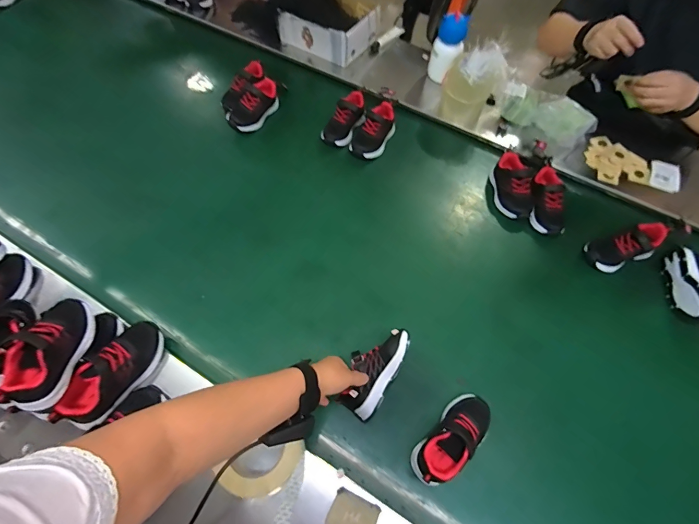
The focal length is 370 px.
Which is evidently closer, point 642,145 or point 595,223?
point 595,223

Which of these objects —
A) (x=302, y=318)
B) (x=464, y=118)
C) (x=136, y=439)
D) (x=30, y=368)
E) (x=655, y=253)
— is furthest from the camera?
(x=464, y=118)

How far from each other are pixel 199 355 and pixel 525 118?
2.896ft

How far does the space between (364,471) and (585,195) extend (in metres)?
0.758

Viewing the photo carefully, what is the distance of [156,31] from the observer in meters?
1.109

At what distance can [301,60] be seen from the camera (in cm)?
105.7

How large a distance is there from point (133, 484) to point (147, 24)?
130.1 cm

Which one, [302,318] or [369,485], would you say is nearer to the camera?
[369,485]

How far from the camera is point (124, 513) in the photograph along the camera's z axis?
252mm

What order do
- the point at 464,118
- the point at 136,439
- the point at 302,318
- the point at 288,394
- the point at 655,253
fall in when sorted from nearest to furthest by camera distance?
1. the point at 136,439
2. the point at 288,394
3. the point at 302,318
4. the point at 655,253
5. the point at 464,118

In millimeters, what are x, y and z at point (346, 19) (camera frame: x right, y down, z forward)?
(-8, -664, 1014)

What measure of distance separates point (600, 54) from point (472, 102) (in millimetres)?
250

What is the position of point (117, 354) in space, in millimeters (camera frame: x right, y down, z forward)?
(-354, 142, 566)

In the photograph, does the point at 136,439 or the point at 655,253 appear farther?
the point at 655,253

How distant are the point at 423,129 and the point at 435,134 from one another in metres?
0.033

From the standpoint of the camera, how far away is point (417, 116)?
936 millimetres

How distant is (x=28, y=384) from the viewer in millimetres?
481

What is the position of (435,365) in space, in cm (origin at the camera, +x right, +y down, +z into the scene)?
(14.9, 17.9, 63.8)

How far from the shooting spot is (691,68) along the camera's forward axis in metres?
0.762

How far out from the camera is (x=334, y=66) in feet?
3.363

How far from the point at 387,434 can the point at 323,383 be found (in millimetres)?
186

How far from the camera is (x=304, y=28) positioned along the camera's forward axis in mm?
968

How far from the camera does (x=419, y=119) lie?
3.057 feet
